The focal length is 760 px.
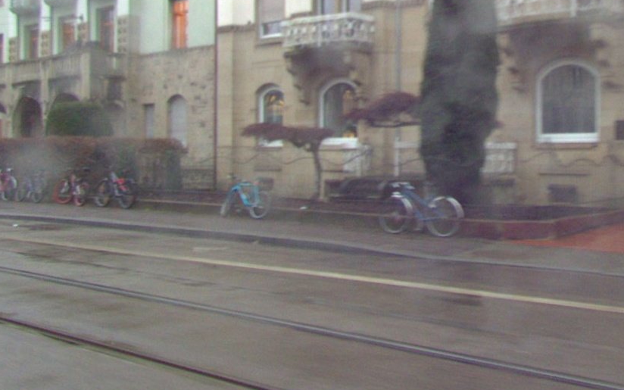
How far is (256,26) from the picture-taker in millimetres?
26465

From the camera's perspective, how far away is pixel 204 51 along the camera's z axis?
28.2 metres

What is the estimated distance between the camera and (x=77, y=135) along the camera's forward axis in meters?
25.5

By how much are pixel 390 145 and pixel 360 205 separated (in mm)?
4179

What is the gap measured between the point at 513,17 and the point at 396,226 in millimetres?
7416

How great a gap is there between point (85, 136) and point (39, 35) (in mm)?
12859

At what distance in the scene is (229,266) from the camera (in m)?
11.2

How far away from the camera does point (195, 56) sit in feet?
94.0

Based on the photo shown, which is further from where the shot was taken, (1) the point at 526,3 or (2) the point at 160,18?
(2) the point at 160,18

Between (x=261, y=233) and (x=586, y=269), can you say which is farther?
(x=261, y=233)

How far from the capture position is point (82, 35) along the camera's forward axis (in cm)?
3330

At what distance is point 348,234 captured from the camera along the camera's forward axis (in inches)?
586

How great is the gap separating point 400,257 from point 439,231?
1803 millimetres

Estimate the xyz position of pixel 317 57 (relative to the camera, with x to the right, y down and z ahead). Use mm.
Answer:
(201, -3962, 22366)

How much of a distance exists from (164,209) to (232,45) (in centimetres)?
917

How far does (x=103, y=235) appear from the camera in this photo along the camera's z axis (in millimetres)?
16103

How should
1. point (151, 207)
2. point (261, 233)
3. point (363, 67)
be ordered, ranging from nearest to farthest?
point (261, 233)
point (151, 207)
point (363, 67)

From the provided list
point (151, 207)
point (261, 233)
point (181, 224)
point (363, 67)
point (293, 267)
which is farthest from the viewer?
point (363, 67)

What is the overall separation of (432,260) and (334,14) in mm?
15672

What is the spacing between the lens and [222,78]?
1075 inches

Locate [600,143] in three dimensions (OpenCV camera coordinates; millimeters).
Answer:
(6883, -1163, 17215)

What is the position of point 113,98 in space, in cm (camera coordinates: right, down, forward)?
(-754, -367, 3075)

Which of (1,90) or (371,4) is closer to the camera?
(371,4)
